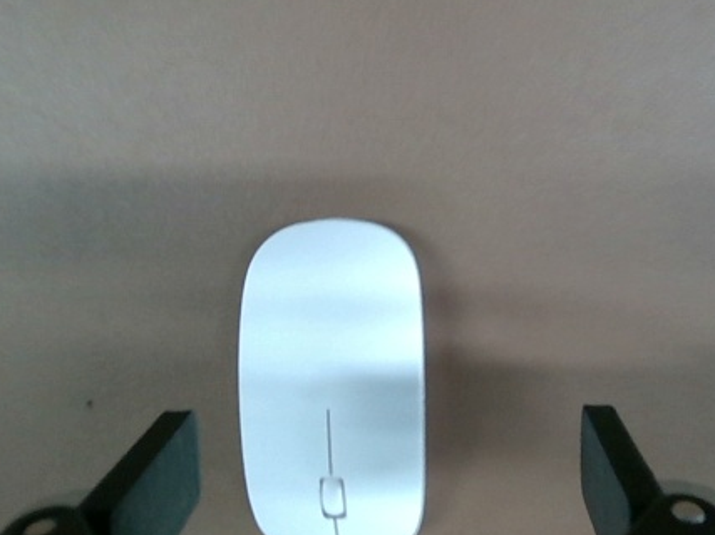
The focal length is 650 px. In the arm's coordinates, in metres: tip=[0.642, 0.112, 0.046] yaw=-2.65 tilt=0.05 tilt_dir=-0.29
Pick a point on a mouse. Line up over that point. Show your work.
Mouse: at (330, 318)
Where the gripper would land: (405, 368)
Gap right in the image ≈ -0.024 m
Gap up in the image ≈ 0.015 m
Image right, in the arm's axes = (cos(yaw), sin(yaw)) = (cos(-2.65), sin(-2.65)) = (-0.882, -0.472)
Image up, in the arm's axes = (-sin(yaw), cos(yaw)) = (0.472, -0.882)
Move = gap right × image right + gap up × image up = -0.024 × (-0.882, -0.472) + 0.015 × (0.472, -0.882) = (0.028, -0.002) m
Target = tip + move = (0.642, 0.112) + (0.028, -0.002) = (0.670, 0.110) m
Length of the move = √(0.028² + (-0.002)²) = 0.028 m
Already lined up (within 0.02 m)? 0.028 ≥ 0.02, so no
